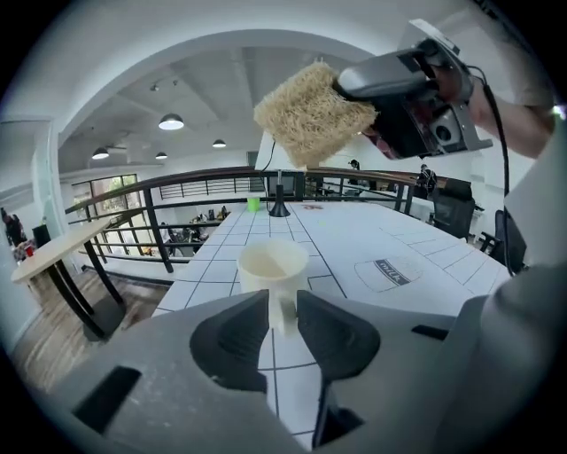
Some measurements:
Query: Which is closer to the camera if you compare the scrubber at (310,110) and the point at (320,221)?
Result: The scrubber at (310,110)
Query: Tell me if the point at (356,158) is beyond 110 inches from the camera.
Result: Yes
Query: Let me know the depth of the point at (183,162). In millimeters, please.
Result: 5196 millimeters
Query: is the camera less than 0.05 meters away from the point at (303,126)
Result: No
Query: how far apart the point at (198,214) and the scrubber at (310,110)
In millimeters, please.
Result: 8355 millimeters
